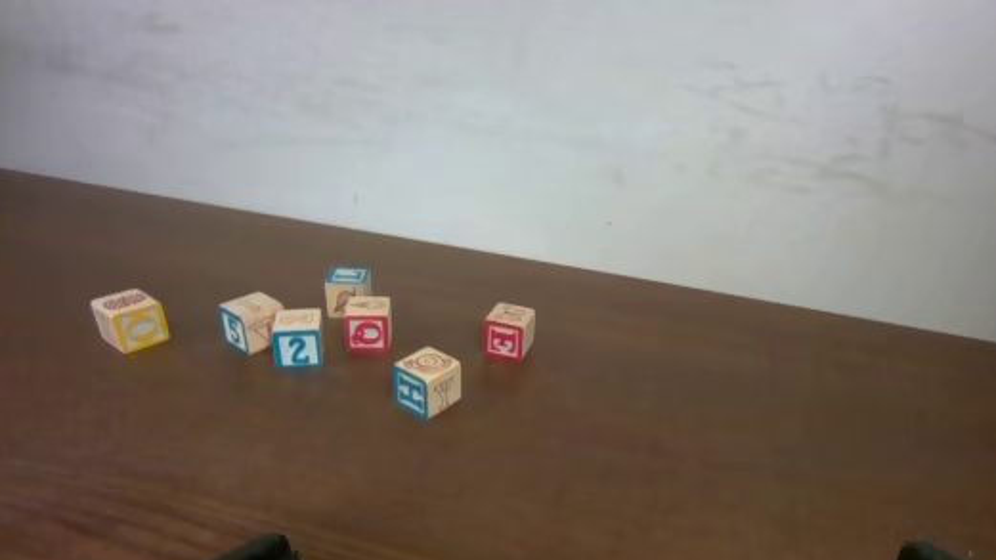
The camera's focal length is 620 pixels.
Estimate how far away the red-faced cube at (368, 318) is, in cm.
46.2
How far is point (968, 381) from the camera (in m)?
0.527
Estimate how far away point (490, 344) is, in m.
0.467
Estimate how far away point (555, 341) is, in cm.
50.5
